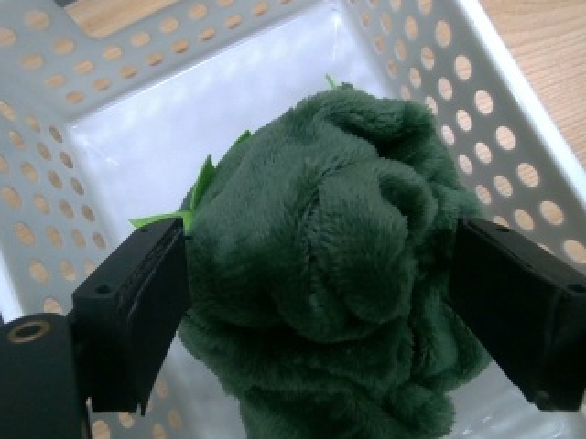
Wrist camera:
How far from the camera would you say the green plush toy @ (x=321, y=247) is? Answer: approximately 89 mm
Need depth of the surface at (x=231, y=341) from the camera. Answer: approximately 118 mm
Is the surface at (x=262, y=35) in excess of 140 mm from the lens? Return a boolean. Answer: true
